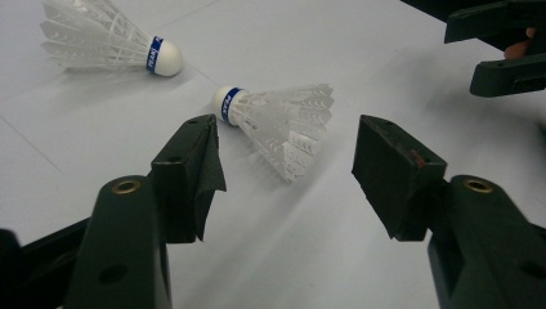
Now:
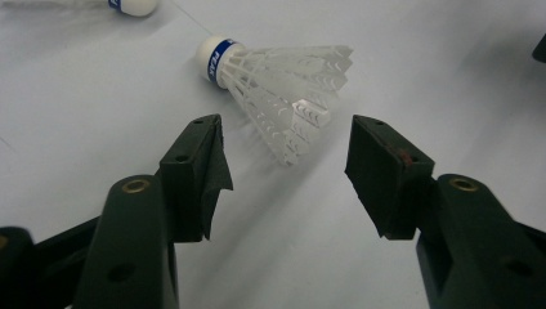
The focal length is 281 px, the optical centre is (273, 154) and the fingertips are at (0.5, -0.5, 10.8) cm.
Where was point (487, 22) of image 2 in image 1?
[442, 77]
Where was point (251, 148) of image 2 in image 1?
[256, 171]
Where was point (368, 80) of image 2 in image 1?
[351, 119]
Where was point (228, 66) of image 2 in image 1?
[238, 105]
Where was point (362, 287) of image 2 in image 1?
[367, 288]
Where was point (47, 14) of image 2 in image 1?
[97, 76]
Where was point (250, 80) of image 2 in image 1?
[255, 115]
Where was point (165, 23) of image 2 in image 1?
[187, 81]
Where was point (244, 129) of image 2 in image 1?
[250, 157]
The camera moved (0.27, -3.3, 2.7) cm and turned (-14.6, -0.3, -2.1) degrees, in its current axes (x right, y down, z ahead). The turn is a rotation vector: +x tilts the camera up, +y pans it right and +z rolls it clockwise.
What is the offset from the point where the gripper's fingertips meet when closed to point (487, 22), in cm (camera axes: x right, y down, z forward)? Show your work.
In image 1: (442, 77)
Lens distortion: small
Corrected for the turn = (442, 77) rotated by (14.6, 0.3, 2.1) degrees = (467, -1)
Parallax in y = -1 - 22 = -23 px
Pixels from centre = -1 - 154 = -155 px
Depth = (focal length * move down - pixels from centre * move ahead) / parallax = (281 * (-3.3) - (-155) * 2.7) / (-23) = (-927.3 - (-418.5)) / (-23) = -508.8 / (-23) = 22.1 cm
Right of the camera ≈ 17.0 cm
Down from the camera ≈ -10.5 cm
Offset = (right, down, depth) - fingertips = (17.0, -10.5, 22.1) - (0.5, -0.5, 10.8) = (16.5, -10.0, 11.3) cm
Would the fingertips close on that exact spot? no
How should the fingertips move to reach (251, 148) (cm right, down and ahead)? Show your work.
In image 1: (256, 171)
Lens distortion: small
Corrected for the turn = (256, 171) rotated by (14.6, 0.3, 2.1) degrees = (258, 98)
Parallax in y = 98 - 148 = -50 px
Pixels from centre = 98 - 154 = -56 px
Depth = (focal length * move down - pixels from centre * move ahead) / parallax = (281 * (-3.3) - (-56) * 2.7) / (-50) = (-927.3 - (-151.2)) / (-50) = -776.1 / (-50) = 15.5 cm
Right of the camera = (x - centre x) * depth / focal length = (251 - 273) * 15.5 / 281 = -1.2 cm
Down from the camera = (y - centre y) * depth / focal length = (148 - 154) * 15.5 / 281 = -0.3 cm
Offset = (right, down, depth) - fingertips = (-1.2, -0.3, 15.5) - (0.5, -0.5, 10.8) = (-1.7, 0.2, 4.7) cm
Would the fingertips close on that exact spot? no
